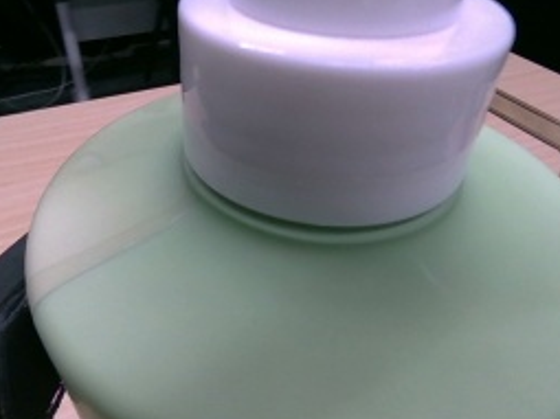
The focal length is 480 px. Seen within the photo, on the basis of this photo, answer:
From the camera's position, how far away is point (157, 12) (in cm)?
150.6

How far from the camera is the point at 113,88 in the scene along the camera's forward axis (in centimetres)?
176.8

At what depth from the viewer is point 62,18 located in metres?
1.467

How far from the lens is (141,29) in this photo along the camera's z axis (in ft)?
5.193

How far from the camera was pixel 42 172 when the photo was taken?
0.370 metres

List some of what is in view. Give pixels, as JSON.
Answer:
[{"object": "bottle", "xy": [323, 323]}]

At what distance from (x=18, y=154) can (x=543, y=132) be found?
15.62 inches

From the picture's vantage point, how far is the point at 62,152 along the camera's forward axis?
1.289ft

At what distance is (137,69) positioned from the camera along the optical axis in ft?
6.255

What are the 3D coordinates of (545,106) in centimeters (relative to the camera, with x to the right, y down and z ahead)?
(26.9, -10.5, 50.1)

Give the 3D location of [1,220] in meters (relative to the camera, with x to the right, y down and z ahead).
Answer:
(-0.198, 0.008, 0.325)

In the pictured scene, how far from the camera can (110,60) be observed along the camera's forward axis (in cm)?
196.2
